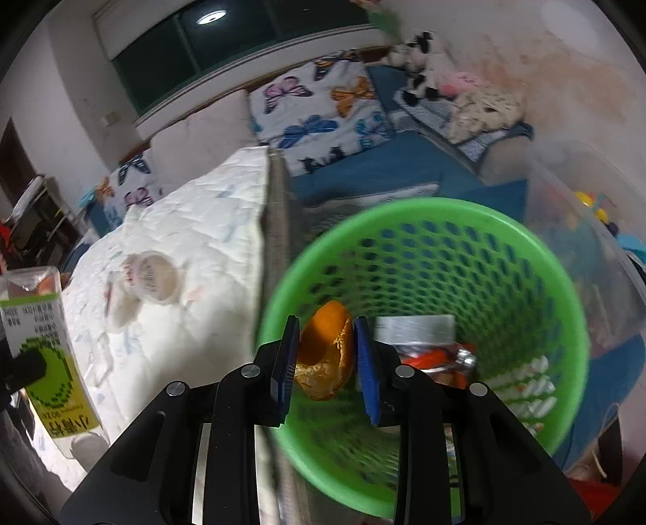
The depth at point <308, 420> is 162mm.
The range from the camera to point <418, 406> is 61mm.
A straight line from point <308, 420> to point <537, 232> would be 552mm long.
The image puts point <328, 168> at a depth of 1006mm.
Measured from the camera, point <263, 397> is 72mm away.
Going straight from point <436, 188> to point <263, 397> covers 784mm.
Measured from the camera, the closer of point <436, 188> and point <537, 232> is point <537, 232>.
